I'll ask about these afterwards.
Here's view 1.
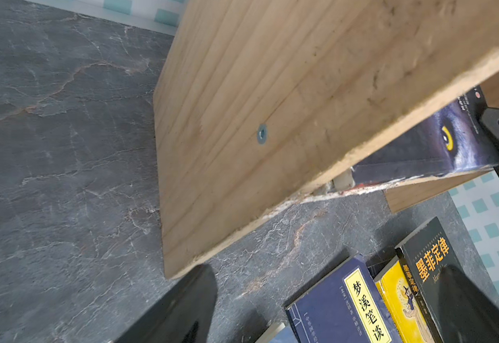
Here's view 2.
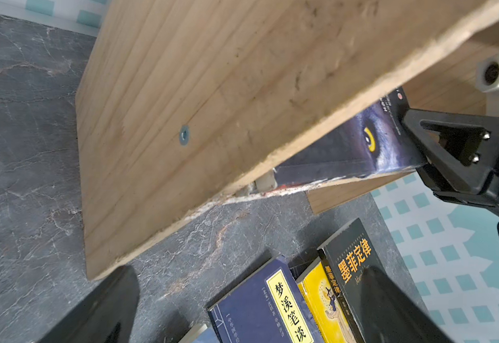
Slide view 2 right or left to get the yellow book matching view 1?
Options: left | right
right
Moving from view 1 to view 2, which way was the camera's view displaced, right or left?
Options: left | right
right
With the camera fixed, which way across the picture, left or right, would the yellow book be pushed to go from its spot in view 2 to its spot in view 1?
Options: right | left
right
